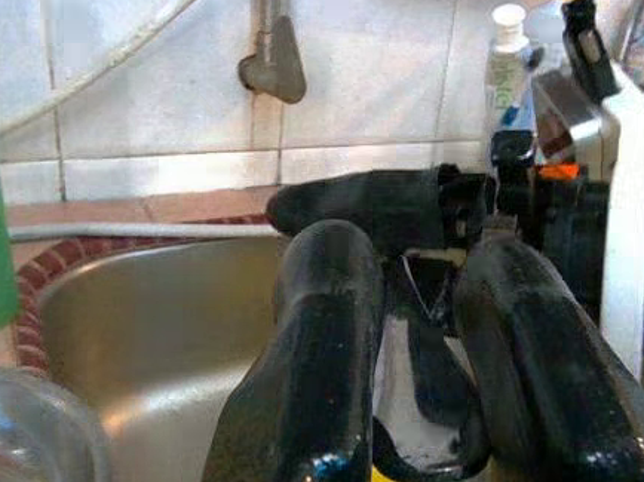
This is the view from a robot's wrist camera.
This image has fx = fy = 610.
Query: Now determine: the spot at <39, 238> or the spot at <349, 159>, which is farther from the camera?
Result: the spot at <349, 159>
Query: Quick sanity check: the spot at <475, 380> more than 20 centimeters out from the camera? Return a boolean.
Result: false
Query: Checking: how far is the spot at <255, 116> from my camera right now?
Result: about 55.2 centimeters
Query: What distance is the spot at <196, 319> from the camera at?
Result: about 49.8 centimeters
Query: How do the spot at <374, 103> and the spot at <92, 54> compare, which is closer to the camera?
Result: the spot at <92, 54>
